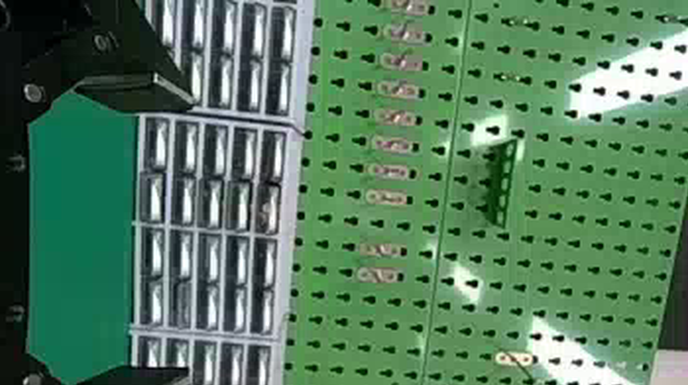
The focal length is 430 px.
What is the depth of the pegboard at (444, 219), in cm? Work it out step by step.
Physical size ≈ 75.5 cm
Endpoints: (302, 208), (676, 237)
Size in the image = √((676 − 302)² + (237 − 208)²) = 375 px
Distance from the camera = focal length × physical size / size in the image = 430 × 75.5 / 375 = 86.6 cm
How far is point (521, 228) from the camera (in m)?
0.834
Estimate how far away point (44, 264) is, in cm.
46.0
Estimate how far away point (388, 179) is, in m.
0.800
